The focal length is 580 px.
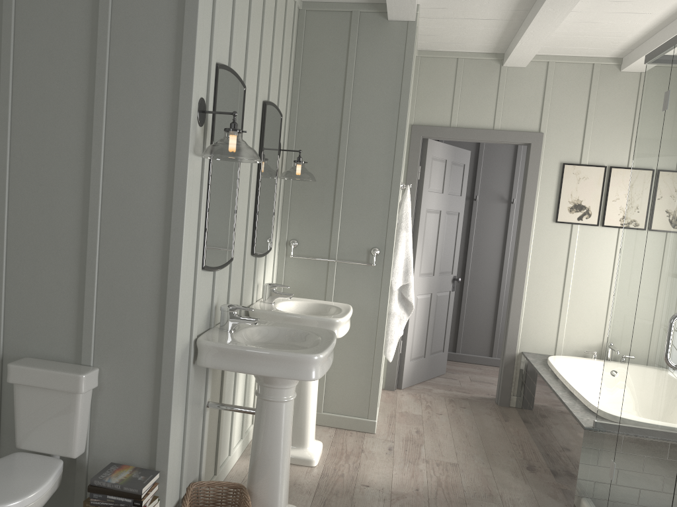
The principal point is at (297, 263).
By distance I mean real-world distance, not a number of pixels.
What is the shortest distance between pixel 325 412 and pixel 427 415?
34.6 inches

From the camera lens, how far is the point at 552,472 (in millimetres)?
3531

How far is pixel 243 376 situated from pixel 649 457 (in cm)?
199

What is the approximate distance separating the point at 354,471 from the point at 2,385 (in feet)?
6.31

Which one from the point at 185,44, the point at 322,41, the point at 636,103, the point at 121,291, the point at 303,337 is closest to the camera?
the point at 185,44

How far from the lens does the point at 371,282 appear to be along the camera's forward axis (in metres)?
3.85

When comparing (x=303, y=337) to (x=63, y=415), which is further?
(x=303, y=337)

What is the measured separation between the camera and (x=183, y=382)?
237 cm

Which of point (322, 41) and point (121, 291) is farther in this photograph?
point (322, 41)

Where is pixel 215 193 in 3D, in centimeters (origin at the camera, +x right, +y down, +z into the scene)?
(-35, -29, 246)

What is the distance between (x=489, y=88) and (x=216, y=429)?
3.35m

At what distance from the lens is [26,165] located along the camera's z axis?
2.29m

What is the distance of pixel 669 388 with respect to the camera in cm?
228

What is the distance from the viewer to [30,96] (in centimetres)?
226

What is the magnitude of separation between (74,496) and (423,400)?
304cm

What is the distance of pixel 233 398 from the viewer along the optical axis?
3155mm

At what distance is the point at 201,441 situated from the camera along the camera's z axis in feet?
8.81

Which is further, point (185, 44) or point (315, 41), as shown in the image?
point (315, 41)

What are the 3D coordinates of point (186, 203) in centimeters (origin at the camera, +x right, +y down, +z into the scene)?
(-41, -22, 217)

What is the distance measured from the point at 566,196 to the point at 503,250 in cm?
144

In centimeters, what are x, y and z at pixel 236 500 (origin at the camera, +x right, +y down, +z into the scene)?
(-28, 107, 261)

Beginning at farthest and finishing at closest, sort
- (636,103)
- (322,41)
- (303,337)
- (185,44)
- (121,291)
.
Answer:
1. (636,103)
2. (322,41)
3. (303,337)
4. (121,291)
5. (185,44)

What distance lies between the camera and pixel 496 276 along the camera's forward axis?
594cm
